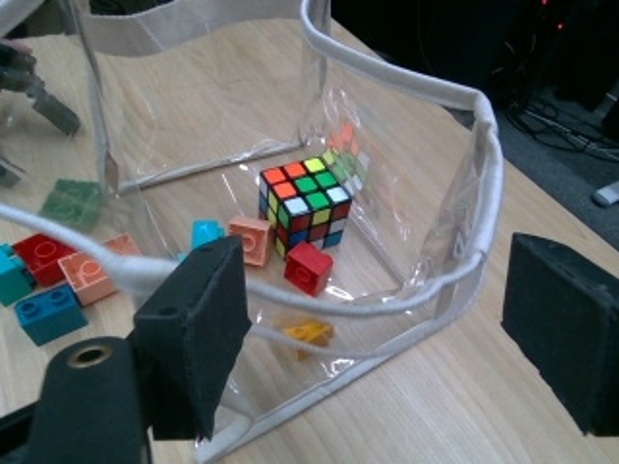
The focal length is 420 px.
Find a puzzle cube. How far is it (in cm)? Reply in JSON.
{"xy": [304, 198], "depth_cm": 32.7}
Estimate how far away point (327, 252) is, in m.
0.368
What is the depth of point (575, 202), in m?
1.540
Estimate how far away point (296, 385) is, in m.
0.288
